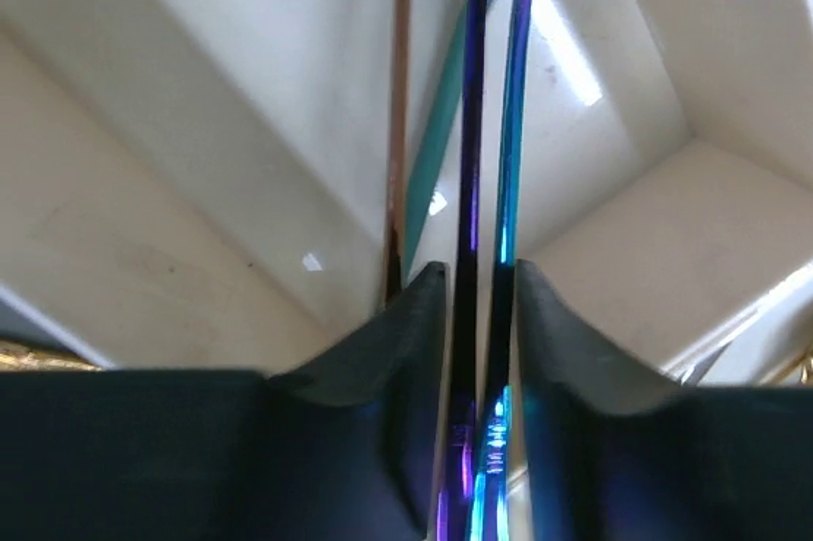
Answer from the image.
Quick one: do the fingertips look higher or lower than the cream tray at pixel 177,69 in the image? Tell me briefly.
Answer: The fingertips are lower in the image.
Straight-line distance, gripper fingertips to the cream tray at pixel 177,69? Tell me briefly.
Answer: The distance separating the cream tray at pixel 177,69 from the fingertips is 3.7 in.
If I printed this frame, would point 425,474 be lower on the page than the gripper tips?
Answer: Yes.
